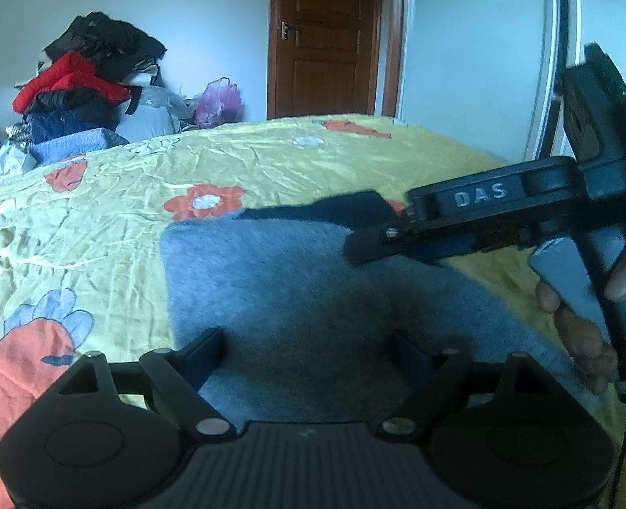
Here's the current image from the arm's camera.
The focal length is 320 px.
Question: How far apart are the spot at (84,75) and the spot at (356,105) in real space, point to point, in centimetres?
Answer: ~199.7 cm

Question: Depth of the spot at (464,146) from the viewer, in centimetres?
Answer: ~61.2 cm

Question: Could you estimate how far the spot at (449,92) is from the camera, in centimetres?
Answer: ~100.3 cm

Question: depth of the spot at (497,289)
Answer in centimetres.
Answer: ~23.1 cm

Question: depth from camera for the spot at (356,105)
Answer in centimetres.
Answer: ~237.0 cm

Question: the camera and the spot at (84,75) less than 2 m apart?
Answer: yes

